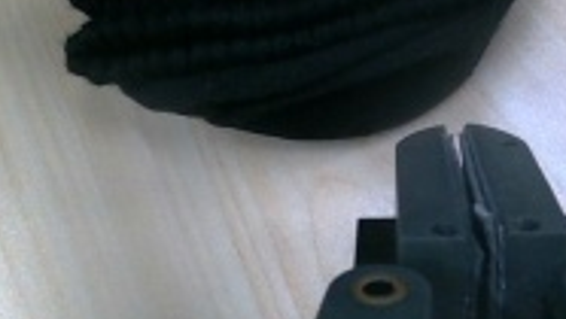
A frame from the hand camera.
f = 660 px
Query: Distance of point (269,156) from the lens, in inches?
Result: Approximately 5.1 inches.
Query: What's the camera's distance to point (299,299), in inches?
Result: 4.7 inches from the camera.
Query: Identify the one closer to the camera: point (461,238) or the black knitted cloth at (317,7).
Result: Point (461,238) is closer to the camera.
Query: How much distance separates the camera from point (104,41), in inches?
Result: About 4.4 inches from the camera.
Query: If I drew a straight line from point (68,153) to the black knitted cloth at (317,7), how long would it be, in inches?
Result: Estimated: 2.4 inches.
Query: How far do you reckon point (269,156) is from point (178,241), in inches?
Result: Close to 0.9 inches.
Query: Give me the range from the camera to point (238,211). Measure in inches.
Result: 5.0 inches or so.
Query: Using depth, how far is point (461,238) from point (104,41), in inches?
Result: They're about 2.8 inches apart.
